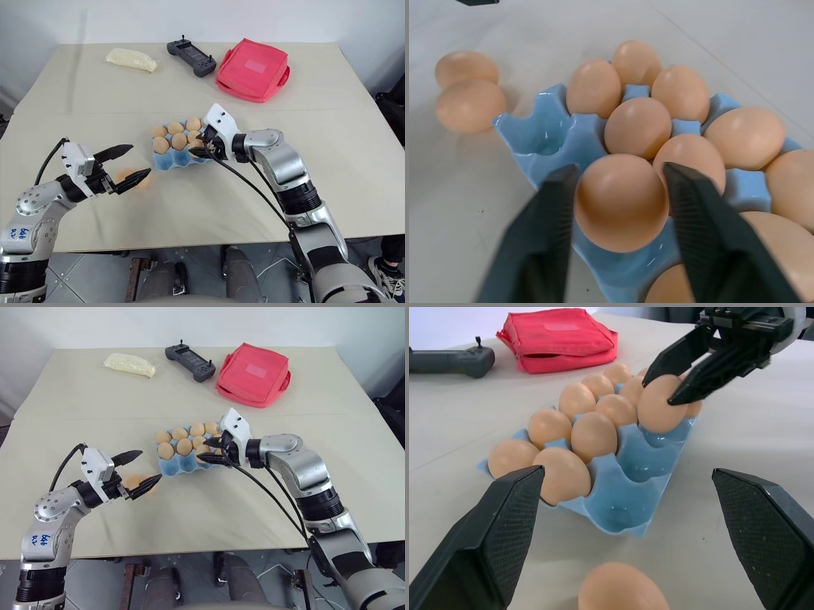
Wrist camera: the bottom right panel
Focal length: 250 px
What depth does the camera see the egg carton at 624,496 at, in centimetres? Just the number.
18.5
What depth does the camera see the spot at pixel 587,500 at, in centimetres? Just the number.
17.0
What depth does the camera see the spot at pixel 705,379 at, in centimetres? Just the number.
18.4
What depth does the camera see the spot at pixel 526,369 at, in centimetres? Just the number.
43.2
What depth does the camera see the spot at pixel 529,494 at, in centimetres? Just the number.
8.6
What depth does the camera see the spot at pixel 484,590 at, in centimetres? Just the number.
6.1
